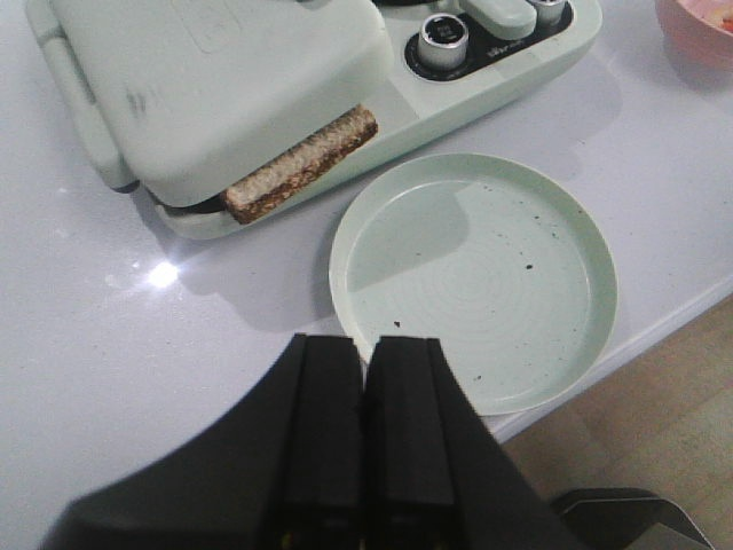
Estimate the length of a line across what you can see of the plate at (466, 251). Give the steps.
True size ≈ 18.5 cm
Edges: (343, 216), (607, 338)
Size in the image = √((607 - 343)² + (338 - 216)²) = 291 px
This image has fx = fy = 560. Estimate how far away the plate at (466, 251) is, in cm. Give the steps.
Depth = focal length · true size / size in the image = 560 · 18.5 / 291 = 35.6 cm
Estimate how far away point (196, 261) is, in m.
0.39
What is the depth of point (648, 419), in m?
1.08
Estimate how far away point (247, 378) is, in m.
0.35
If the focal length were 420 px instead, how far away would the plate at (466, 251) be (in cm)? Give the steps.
Depth = focal length · true size / size in the image = 420 · 18.5 / 291 = 26.7 cm
